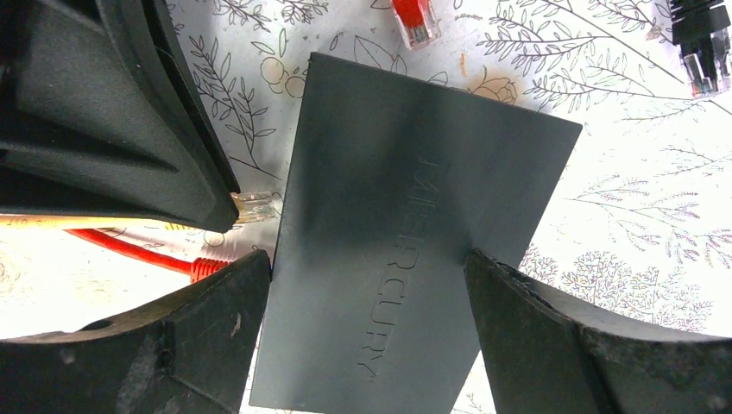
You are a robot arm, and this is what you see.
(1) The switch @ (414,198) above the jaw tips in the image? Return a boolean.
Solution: True
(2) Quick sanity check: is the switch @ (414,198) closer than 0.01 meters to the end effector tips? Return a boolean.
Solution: False
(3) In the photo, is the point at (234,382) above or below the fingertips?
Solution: Below
